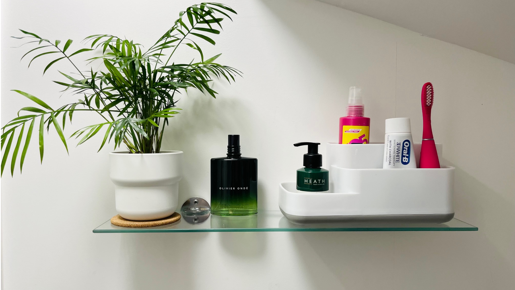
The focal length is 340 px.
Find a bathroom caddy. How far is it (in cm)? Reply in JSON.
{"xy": [371, 191], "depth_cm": 52.4}
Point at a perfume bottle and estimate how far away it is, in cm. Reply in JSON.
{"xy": [233, 182], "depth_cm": 57.2}
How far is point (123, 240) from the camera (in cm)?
63.7
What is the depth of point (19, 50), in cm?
63.1
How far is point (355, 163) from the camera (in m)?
0.551
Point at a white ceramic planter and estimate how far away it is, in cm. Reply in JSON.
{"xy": [146, 183], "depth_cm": 53.1}
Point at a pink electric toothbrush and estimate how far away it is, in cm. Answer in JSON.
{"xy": [428, 133], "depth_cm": 55.0}
